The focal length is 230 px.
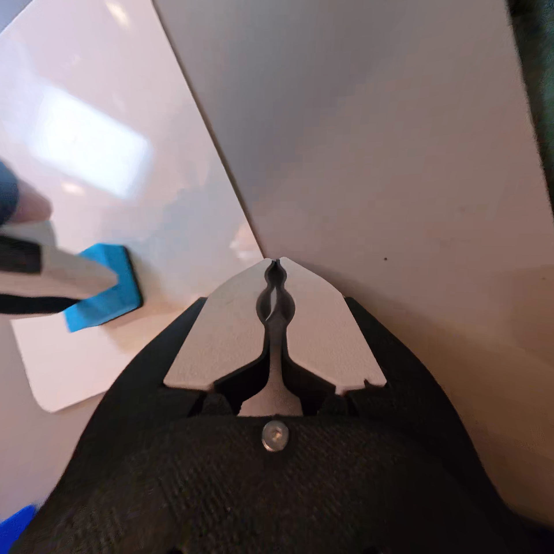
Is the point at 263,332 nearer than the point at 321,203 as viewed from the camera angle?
Yes

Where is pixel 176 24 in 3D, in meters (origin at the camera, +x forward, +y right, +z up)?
(0.164, -0.071, 0.178)

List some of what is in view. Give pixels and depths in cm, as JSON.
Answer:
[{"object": "grey table", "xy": [374, 135], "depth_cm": 13.4}, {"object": "glossy white whiteboard", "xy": [90, 120], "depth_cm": 18.3}, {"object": "eraser", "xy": [123, 296], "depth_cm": 15.4}]

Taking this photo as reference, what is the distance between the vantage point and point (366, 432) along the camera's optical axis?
0.165 feet

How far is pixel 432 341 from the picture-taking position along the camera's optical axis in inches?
4.99

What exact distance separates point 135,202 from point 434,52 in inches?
8.17

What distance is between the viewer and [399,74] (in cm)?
13.1

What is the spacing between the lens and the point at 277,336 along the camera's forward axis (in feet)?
0.483

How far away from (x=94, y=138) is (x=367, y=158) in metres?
0.205

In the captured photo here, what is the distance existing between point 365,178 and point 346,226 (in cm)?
2.9

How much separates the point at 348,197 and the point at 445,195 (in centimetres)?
5.0

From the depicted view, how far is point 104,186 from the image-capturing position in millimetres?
179

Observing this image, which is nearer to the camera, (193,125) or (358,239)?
(358,239)

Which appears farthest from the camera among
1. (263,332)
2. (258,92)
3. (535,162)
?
(258,92)

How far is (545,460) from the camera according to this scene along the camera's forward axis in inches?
4.50

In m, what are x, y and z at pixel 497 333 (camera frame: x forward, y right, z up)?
(0.119, 0.113, -0.029)

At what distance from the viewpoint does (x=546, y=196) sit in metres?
0.115

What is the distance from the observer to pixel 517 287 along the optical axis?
0.385 ft
